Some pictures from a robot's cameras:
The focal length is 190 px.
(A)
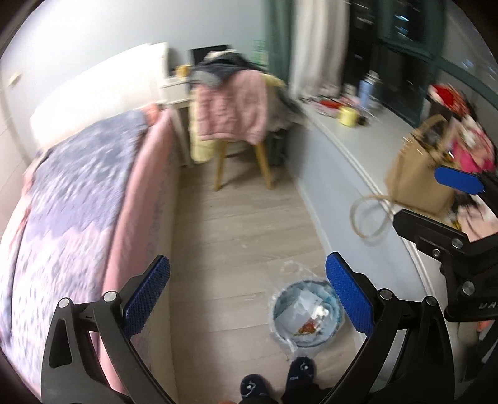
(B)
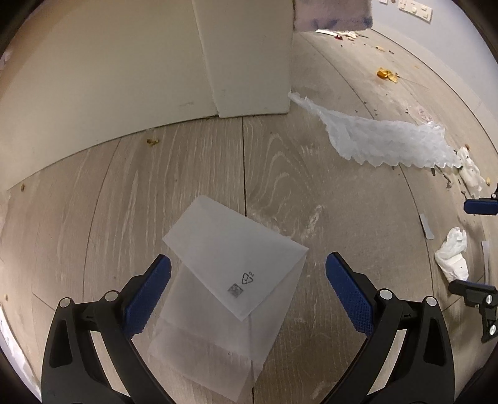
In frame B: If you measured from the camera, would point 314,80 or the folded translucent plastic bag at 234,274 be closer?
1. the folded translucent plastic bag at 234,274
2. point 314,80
1
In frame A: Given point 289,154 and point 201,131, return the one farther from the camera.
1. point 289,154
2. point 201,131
1
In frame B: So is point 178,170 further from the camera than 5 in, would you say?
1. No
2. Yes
2
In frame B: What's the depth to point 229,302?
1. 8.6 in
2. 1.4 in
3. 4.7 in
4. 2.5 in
3
